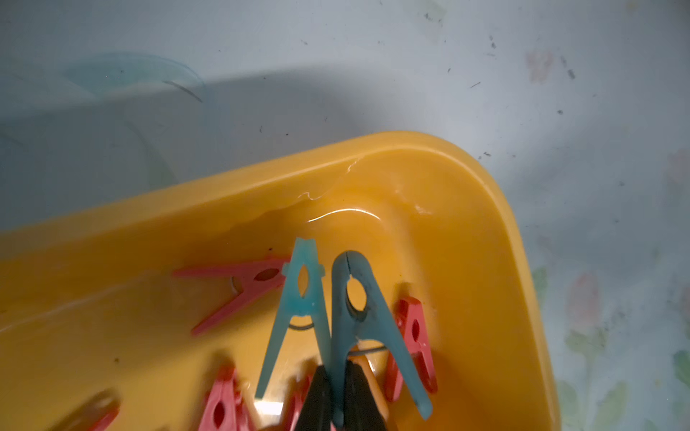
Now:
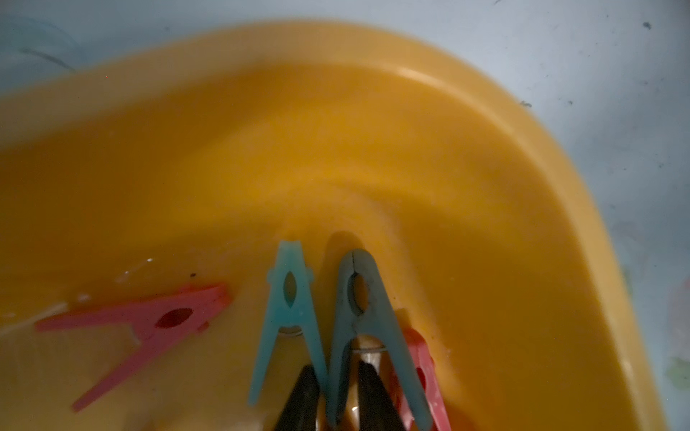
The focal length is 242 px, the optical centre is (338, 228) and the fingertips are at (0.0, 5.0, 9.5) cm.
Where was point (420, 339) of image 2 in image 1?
[417, 301]
